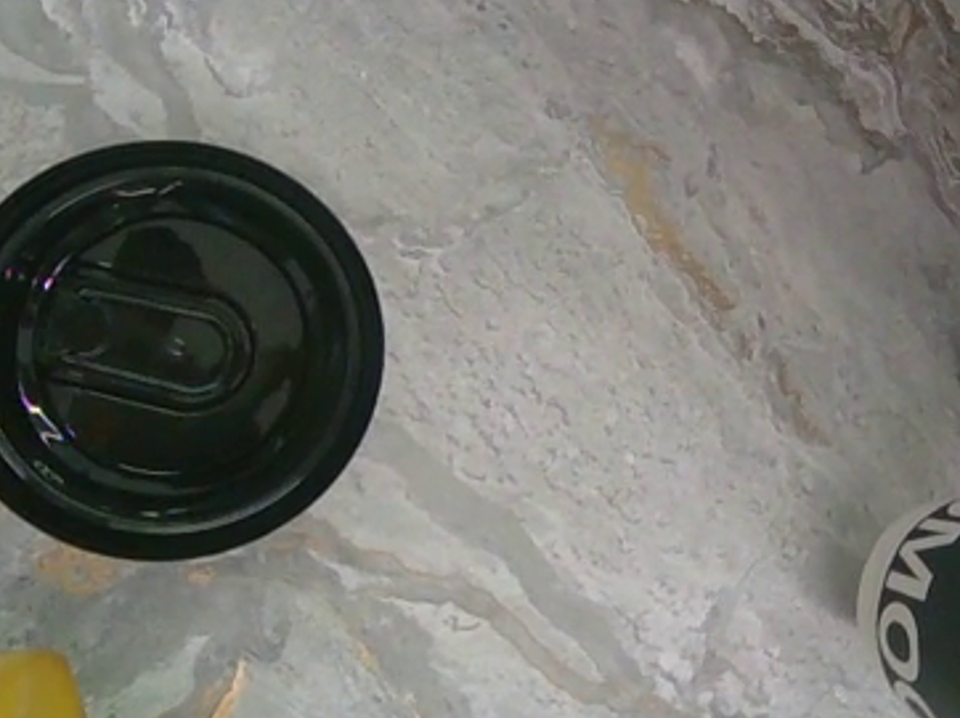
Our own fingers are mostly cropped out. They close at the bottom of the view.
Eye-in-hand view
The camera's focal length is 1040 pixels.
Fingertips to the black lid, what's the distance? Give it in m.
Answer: About 0.176 m
